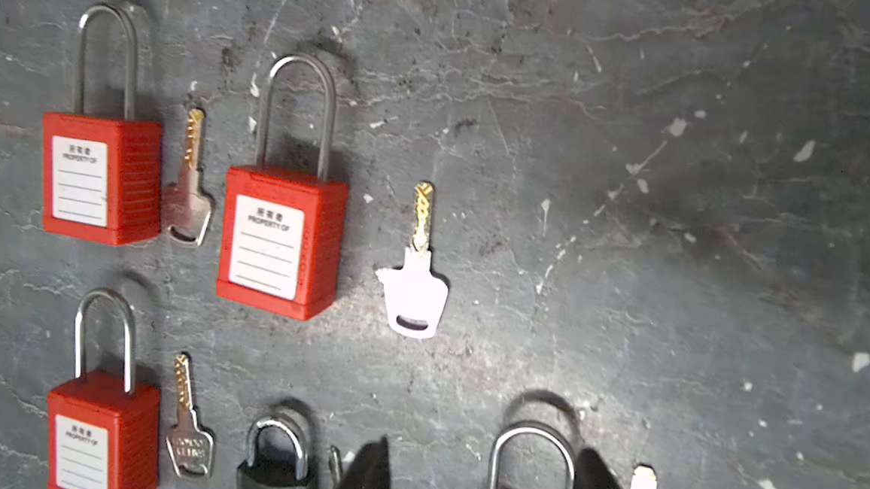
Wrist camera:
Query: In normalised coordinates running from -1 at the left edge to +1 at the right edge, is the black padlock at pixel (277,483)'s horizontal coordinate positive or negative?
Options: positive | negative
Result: negative
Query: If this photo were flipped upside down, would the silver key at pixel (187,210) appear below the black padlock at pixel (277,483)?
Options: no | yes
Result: yes
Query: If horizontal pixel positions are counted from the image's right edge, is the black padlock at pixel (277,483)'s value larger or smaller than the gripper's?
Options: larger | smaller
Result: larger
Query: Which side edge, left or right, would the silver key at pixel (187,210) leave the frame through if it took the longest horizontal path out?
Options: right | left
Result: right
